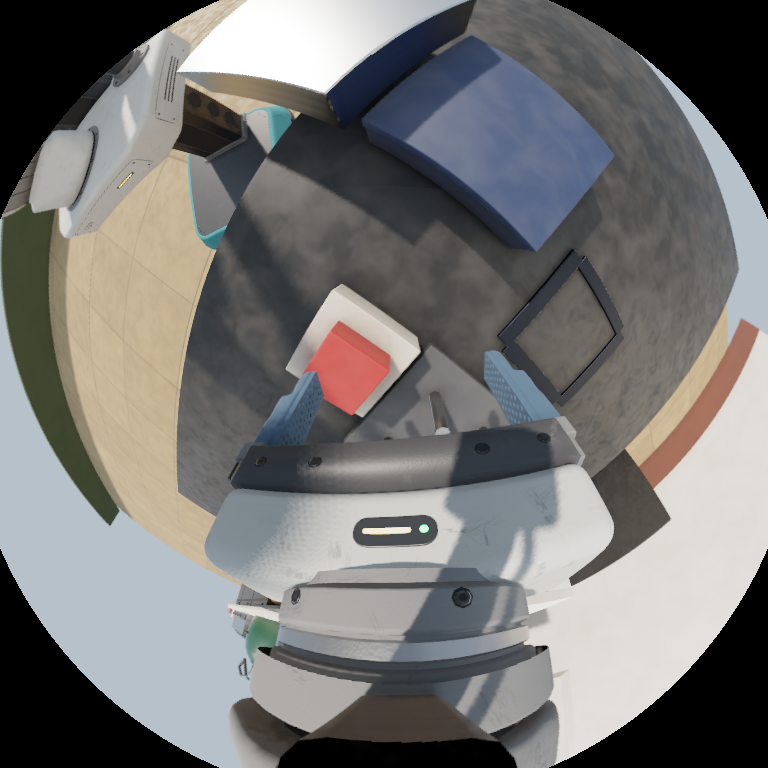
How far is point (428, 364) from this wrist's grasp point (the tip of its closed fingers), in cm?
14.5

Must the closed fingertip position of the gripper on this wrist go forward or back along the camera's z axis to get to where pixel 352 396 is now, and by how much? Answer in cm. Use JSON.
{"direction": "forward", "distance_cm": 8.2}

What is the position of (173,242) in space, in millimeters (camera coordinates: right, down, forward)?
(-1084, -729, 825)

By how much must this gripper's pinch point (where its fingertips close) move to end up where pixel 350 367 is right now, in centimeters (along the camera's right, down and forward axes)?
(-4.2, -0.9, 6.6)

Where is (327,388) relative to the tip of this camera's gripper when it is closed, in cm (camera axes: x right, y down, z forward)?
(-6.7, 1.1, 7.9)

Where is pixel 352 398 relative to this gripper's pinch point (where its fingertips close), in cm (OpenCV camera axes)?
(-4.2, 2.1, 8.3)

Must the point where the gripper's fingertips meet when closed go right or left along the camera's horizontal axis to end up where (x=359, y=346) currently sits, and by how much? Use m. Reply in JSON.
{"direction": "left", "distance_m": 0.034}

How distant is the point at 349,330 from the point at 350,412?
83mm

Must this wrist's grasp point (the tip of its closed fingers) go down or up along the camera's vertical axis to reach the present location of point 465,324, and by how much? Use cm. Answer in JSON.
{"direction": "up", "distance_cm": 6.5}

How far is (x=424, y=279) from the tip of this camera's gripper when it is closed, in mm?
151

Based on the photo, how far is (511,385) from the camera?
0.115 metres

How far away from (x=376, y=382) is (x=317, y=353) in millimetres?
61

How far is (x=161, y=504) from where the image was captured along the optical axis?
2.450 metres

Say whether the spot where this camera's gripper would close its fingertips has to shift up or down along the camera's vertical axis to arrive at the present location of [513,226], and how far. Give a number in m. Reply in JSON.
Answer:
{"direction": "up", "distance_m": 0.132}

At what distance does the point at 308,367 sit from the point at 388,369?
0.076m

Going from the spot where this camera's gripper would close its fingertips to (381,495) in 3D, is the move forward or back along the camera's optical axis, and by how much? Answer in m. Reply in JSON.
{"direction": "back", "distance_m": 0.103}

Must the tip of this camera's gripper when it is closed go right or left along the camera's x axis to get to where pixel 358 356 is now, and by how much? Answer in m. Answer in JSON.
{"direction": "left", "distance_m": 0.034}

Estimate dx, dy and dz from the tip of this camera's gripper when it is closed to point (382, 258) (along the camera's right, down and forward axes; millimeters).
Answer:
(-13, -131, 88)

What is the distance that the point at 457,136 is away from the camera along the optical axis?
13.4cm

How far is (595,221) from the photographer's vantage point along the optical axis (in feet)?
0.636
